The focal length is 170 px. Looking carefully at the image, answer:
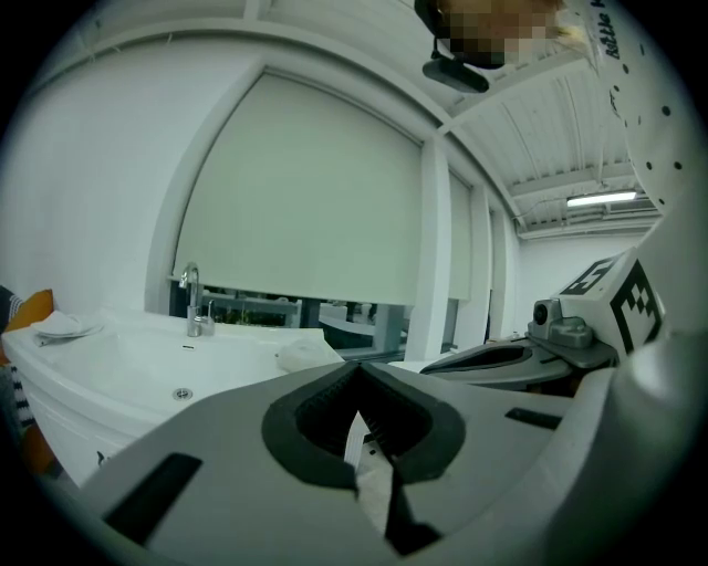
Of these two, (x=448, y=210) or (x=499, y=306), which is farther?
(x=499, y=306)

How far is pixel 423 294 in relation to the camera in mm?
1237

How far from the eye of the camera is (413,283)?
4.186 ft

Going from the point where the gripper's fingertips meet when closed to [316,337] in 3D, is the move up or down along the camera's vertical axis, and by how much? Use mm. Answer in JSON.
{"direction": "down", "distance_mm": 185}

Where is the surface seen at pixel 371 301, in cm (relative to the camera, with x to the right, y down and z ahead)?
(10.8, 12.5, 109.7)

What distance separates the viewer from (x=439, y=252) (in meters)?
1.203

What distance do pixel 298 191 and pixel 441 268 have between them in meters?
1.136

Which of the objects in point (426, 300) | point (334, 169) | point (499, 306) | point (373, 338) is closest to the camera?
point (334, 169)

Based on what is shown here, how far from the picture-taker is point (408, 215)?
4.084 feet

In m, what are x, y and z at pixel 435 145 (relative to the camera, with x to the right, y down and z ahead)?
(0.774, -1.322, 1.250)

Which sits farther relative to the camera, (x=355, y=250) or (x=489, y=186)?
(x=489, y=186)

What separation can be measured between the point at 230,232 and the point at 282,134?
26.97 inches

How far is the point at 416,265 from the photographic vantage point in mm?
1289

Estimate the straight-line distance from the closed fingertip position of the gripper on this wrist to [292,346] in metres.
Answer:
0.427

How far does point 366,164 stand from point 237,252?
102.6 centimetres

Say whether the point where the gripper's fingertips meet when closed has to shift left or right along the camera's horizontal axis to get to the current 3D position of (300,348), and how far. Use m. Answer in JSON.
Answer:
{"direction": "left", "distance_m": 0.169}

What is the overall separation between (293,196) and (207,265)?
0.578 metres

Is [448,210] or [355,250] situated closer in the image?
[355,250]

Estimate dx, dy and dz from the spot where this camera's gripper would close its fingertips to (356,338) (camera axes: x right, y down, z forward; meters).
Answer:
(0.013, 0.559, 1.645)

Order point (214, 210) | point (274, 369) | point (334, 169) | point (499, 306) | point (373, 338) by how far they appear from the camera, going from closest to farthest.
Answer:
1. point (274, 369)
2. point (214, 210)
3. point (334, 169)
4. point (373, 338)
5. point (499, 306)

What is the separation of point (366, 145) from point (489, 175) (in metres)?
1.879

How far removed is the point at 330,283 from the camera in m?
0.960

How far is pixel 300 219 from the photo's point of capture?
34.03 inches

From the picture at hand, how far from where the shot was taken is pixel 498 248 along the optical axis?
2177 mm

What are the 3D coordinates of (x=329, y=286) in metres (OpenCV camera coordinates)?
(-0.148, 0.026, 0.957)

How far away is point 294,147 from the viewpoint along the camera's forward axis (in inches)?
32.16

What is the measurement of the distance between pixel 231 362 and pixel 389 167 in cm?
151.9
